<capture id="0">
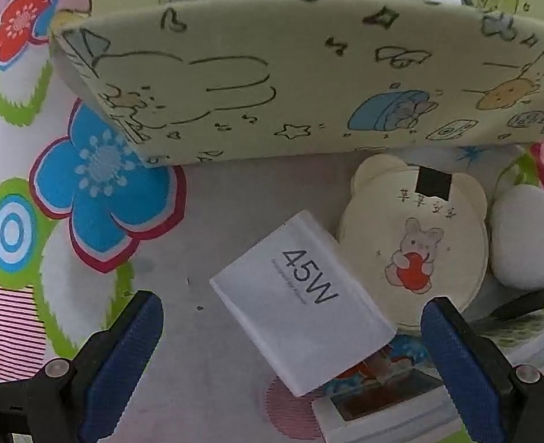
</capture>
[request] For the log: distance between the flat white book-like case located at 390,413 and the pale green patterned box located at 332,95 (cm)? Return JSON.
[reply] {"answer_cm": 10.5}
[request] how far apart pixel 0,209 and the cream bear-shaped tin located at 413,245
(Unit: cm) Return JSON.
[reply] {"answer_cm": 20.9}
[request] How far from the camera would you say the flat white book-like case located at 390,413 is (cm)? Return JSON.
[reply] {"answer_cm": 10.4}
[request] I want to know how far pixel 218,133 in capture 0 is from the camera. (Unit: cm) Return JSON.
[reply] {"answer_cm": 12.0}
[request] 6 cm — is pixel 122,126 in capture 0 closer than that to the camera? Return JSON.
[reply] {"answer": false}
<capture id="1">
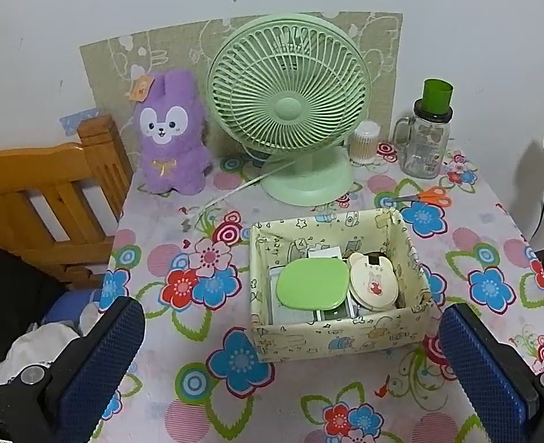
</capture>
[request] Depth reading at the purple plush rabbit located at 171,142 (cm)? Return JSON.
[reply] {"answer_cm": 58.1}
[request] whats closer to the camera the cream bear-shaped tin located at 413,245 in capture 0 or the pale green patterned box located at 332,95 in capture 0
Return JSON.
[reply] {"answer": "pale green patterned box"}
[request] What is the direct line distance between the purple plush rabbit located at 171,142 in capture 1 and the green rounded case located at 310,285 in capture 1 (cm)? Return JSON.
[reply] {"answer_cm": 34.2}
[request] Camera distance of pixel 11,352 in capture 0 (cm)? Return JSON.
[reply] {"answer_cm": 13.9}
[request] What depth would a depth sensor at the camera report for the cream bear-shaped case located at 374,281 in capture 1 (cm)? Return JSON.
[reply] {"answer_cm": 42.9}
